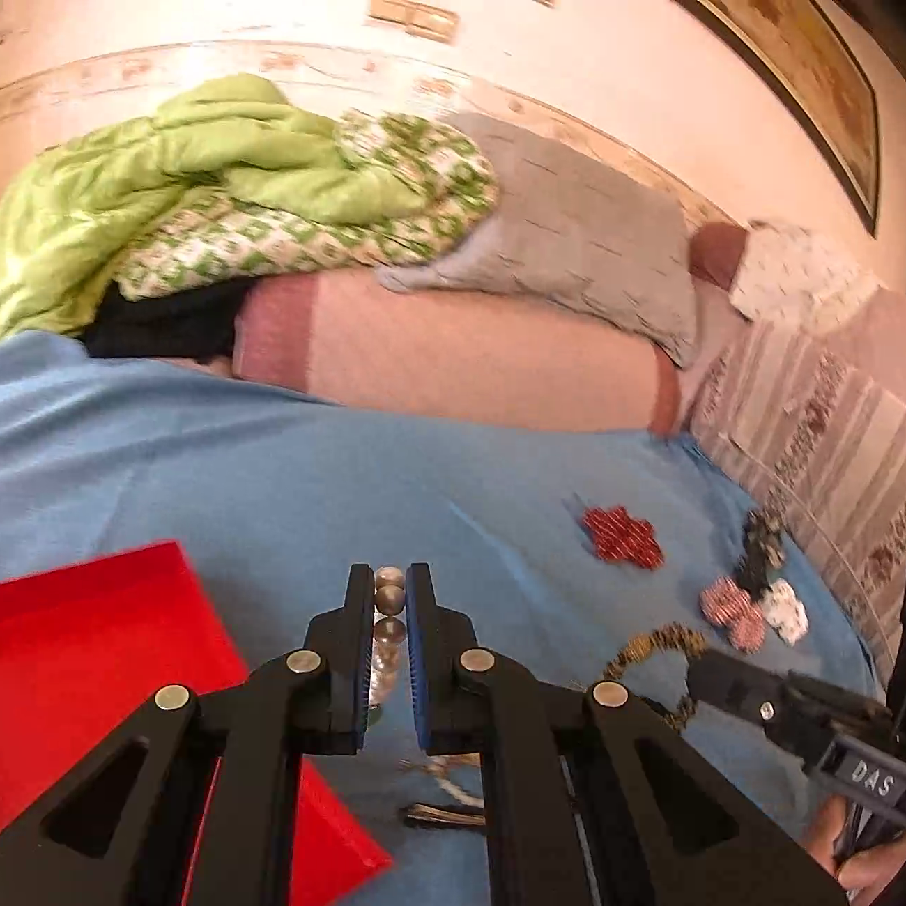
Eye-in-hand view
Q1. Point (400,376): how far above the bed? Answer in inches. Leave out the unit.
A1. 1.5

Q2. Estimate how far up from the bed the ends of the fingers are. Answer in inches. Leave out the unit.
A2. 5.8

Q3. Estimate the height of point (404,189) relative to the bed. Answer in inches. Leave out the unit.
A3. 11.5

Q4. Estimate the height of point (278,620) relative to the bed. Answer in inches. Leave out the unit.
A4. 0.0

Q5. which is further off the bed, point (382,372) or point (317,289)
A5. point (317,289)

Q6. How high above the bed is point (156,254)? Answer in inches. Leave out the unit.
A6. 6.3

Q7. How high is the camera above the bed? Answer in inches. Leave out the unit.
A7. 9.7

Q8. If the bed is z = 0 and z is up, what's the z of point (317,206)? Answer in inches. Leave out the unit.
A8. 9.7

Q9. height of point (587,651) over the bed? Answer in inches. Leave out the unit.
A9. 0.0

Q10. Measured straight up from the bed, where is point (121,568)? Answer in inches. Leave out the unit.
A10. 0.9

